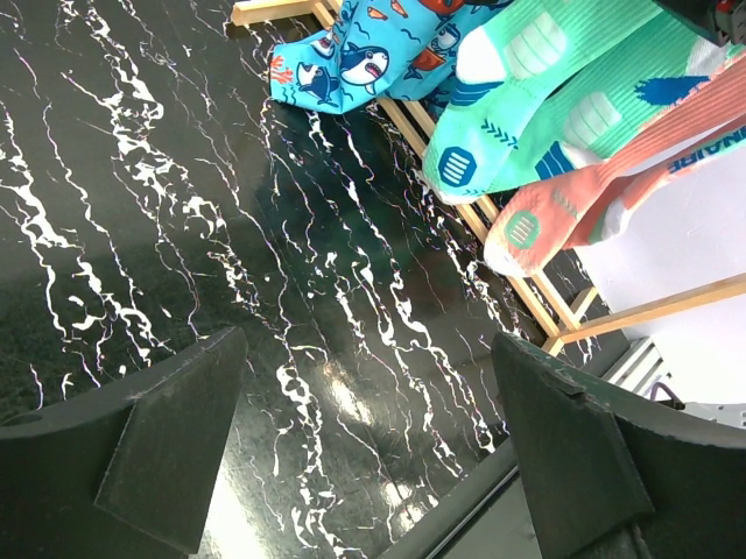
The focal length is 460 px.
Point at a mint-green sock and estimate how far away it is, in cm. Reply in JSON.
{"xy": [514, 58], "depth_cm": 41.9}
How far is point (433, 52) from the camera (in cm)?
53.8
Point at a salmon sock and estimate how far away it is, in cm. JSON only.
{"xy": [537, 221], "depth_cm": 57.2}
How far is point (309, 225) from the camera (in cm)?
51.5
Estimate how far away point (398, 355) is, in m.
0.516
